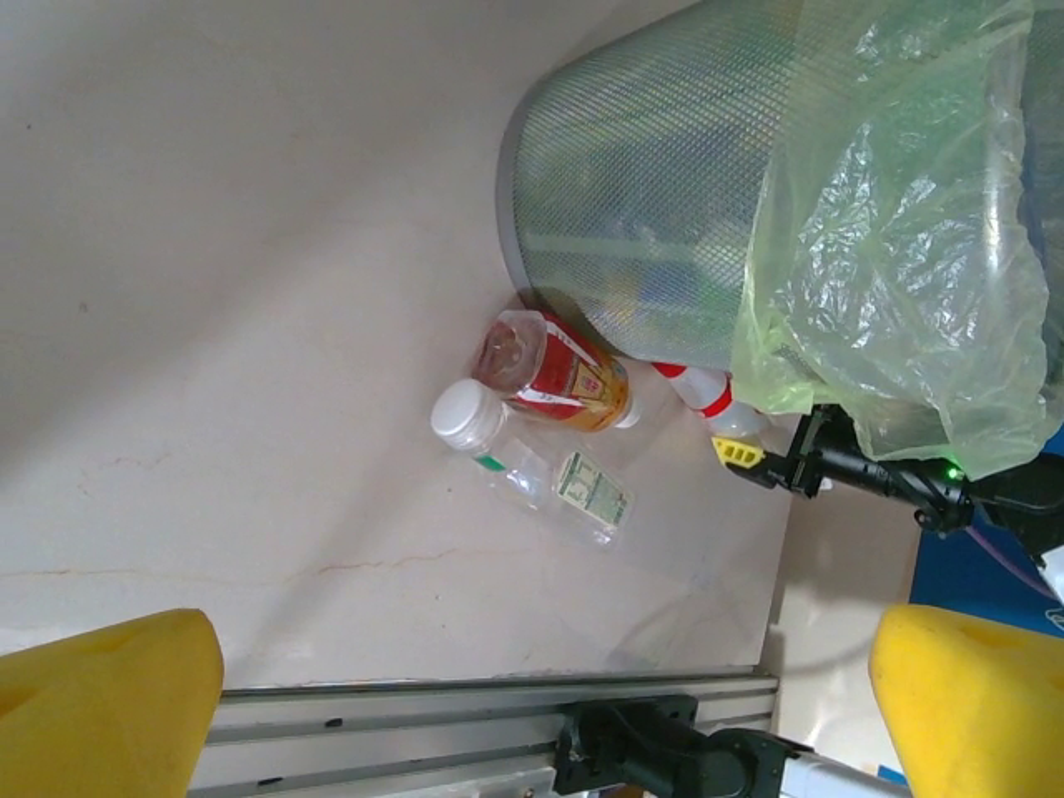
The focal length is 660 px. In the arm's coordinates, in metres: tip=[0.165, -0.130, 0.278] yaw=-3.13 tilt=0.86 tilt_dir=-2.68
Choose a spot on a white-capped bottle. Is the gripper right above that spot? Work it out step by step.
White-capped bottle: pixel (537, 466)
Going straight down, the gripper lands at: (97, 438)
Gap right in the picture: about 0.221 m
Gap up in the picture: about -0.042 m
Picture right, in the arm's axes = (cos(yaw), sin(yaw)) = (cos(-3.13), sin(-3.13)) = (-1.000, -0.012)
Picture up, in the arm's axes = (-sin(yaw), cos(yaw)) = (0.012, -1.000)
Move = gap right * picture right + gap up * picture up = 0.221 * (-1.000, -0.012) + (-0.042) * (0.012, -1.000) = (-0.222, 0.039) m
Target = tip + move = (0.165, -0.130) + (-0.222, 0.039) = (-0.057, -0.091) m
Distance to move = sqrt((-0.222)^2 + 0.039^2) = 0.225 m
Lined up (within 0.02 m)? 0.225 >= 0.02, so no
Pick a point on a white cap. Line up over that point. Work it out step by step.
White cap: pixel (467, 411)
Going straight down, the gripper lands at: (97, 438)
Gap right in the picture: about 0.171 m
Gap up in the picture: about -0.003 m
Picture right, in the arm's axes = (cos(yaw), sin(yaw)) = (cos(-3.13), sin(-3.13)) = (-1.000, -0.012)
Picture up, in the arm's axes = (-sin(yaw), cos(yaw)) = (0.012, -1.000)
Move = gap right * picture right + gap up * picture up = 0.171 * (-1.000, -0.012) + (-0.003) * (0.012, -1.000) = (-0.171, 0.001) m
Target = tip + move = (0.165, -0.130) + (-0.171, 0.001) = (-0.006, -0.129) m
Distance to move = sqrt((-0.171)^2 + 0.001^2) = 0.171 m
Already lined up (within 0.02 m)? 0.171 >= 0.02, so no
